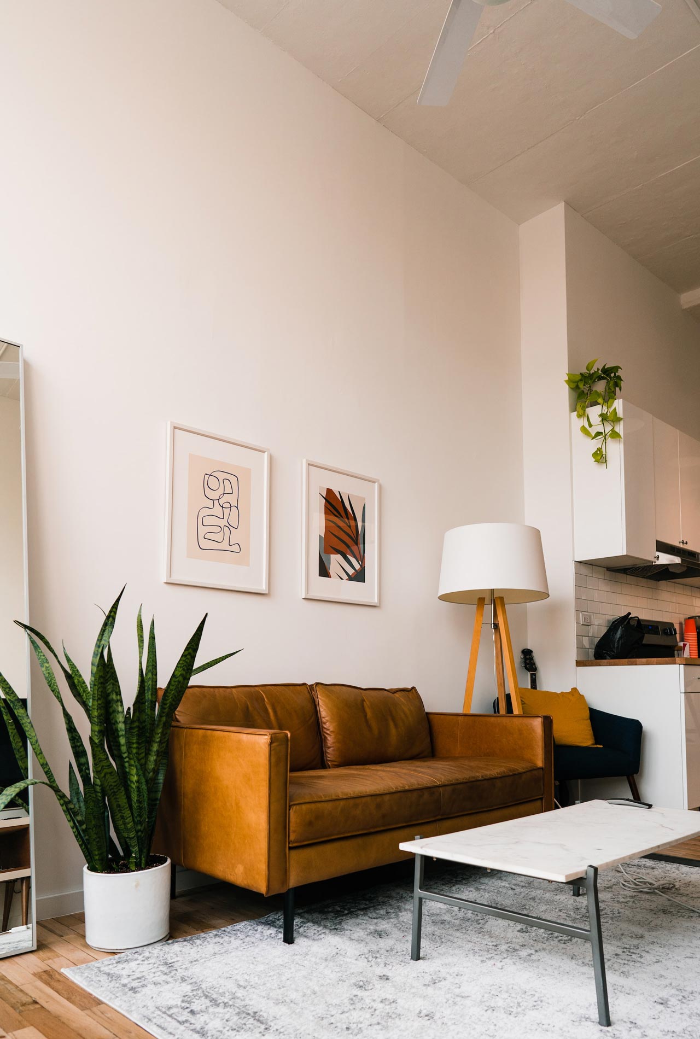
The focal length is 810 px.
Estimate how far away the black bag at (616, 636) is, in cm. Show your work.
Endpoints: (595, 643), (642, 643)
True size ≈ 27.5 cm
Size in the image = 642 - 595 = 47 px
Distance = focal length · true size / size in the image = 810 · 27.5 / 47 = 473.9 cm
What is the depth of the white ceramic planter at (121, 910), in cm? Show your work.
Endpoints: (167, 858), (89, 945)
True size ≈ 33.1 cm
Size in the image = √((167 - 89)² + (945 - 858)²) = 117 px
Distance = focal length · true size / size in the image = 810 · 33.1 / 117 = 229.2 cm
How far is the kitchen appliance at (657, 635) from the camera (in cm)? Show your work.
Endpoints: (637, 647), (678, 647)
True size ≈ 25.6 cm
Size in the image = 678 - 637 = 41 px
Distance = focal length · true size / size in the image = 810 · 25.6 / 41 = 505.8 cm
